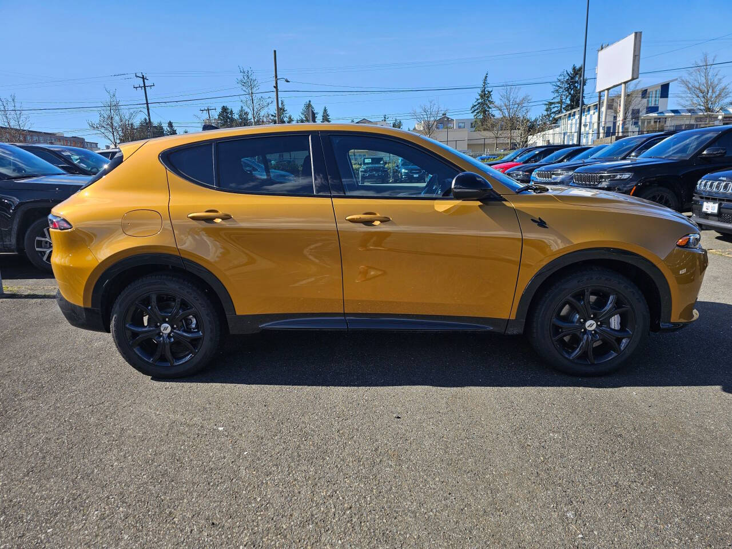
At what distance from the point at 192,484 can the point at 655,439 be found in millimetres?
2492

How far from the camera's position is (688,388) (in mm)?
3193

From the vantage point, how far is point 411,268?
318 cm

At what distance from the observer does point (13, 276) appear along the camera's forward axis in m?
6.55

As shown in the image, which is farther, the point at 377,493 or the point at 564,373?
the point at 564,373

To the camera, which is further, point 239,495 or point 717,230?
point 717,230

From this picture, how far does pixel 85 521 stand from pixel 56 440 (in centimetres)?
85

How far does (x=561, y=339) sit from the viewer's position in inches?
133

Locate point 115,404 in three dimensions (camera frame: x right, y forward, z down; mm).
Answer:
(-1655, 3121, 858)

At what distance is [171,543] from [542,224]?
2.73 m

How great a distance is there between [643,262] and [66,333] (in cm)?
488

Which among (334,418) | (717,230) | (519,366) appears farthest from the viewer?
(717,230)

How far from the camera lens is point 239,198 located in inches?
127

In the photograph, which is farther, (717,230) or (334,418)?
(717,230)

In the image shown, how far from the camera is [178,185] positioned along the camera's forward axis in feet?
10.7

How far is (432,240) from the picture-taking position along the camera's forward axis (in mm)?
3133

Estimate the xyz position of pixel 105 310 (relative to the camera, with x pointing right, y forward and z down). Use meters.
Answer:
(-1.88, 3.42, 0.26)

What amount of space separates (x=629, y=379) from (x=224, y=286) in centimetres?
291

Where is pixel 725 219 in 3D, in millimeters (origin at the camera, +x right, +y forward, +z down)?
(5018, 6594, -761)

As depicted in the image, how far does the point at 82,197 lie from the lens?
334 centimetres

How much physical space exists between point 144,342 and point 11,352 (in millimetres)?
1465

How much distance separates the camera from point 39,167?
6.91 meters

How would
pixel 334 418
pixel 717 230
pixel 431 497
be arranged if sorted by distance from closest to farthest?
1. pixel 431 497
2. pixel 334 418
3. pixel 717 230
